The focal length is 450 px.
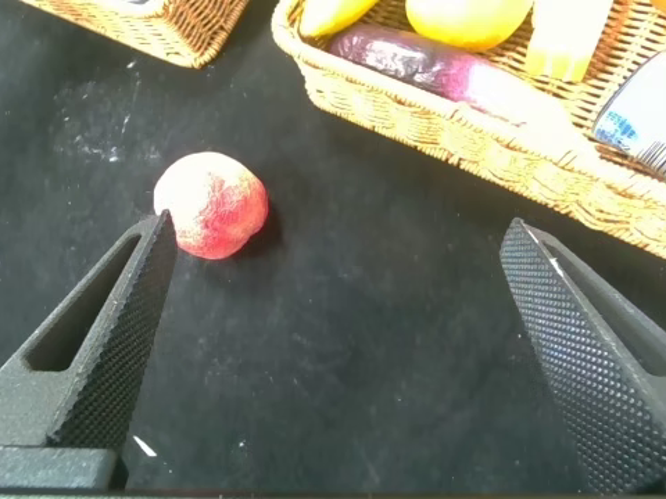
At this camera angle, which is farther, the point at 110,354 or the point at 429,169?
the point at 429,169

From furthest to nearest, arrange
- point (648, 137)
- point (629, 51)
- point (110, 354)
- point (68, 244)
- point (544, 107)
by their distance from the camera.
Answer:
point (68, 244) → point (629, 51) → point (544, 107) → point (648, 137) → point (110, 354)

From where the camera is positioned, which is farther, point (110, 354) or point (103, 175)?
point (103, 175)

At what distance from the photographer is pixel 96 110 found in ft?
1.30

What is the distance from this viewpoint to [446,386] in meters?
0.26

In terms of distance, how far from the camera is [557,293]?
98 millimetres

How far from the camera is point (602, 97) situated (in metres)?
0.27

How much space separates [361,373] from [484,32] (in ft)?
0.71

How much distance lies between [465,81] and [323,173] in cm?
10.9

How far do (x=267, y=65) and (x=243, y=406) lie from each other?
25.6 cm

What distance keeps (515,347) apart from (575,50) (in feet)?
0.55

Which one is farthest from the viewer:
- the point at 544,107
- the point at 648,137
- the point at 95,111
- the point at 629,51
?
the point at 95,111

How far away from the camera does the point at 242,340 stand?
30.3 centimetres

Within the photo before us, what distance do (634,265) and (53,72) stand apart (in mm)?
507

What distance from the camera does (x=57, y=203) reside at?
383 millimetres

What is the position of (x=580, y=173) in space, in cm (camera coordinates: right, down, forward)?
(11.2, -3.4, 21.2)

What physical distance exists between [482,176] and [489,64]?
0.211 ft

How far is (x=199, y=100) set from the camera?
36.5 cm

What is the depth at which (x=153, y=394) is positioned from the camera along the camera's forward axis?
311 millimetres

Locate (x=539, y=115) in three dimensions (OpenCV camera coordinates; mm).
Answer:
(109, -71, 246)

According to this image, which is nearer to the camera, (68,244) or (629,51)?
(629,51)

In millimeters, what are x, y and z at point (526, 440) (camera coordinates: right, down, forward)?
(102, 101, 242)

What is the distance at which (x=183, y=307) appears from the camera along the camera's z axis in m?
0.32
